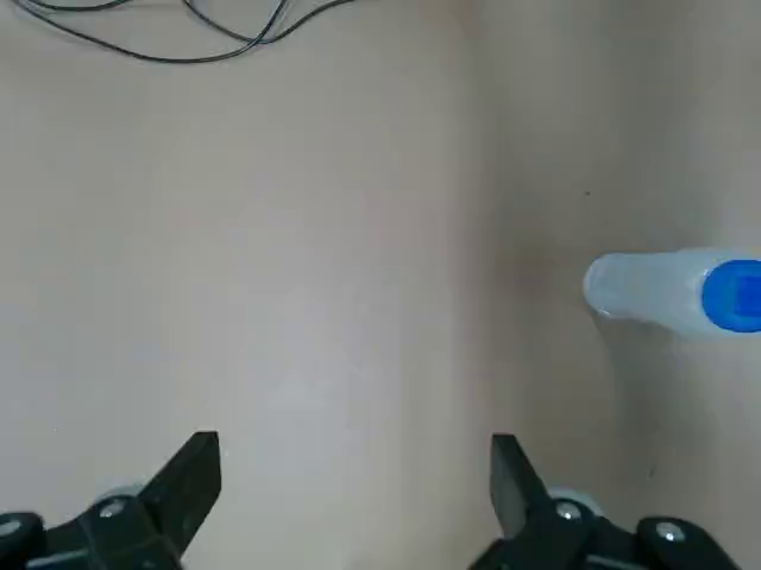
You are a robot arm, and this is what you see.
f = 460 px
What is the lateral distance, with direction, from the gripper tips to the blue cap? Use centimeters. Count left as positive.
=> -29.8
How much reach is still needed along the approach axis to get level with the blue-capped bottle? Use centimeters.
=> 26.2
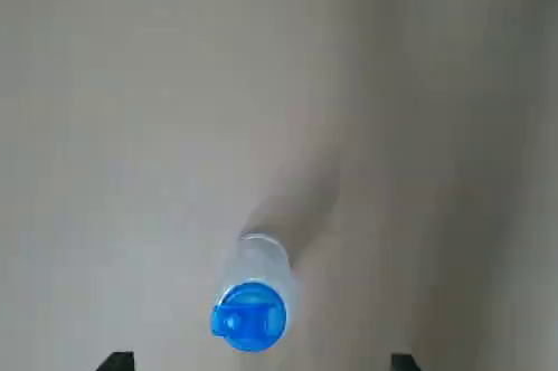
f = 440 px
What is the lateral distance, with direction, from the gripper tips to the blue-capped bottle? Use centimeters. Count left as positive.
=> 2.4
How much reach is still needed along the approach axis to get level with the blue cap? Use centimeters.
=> 22.5
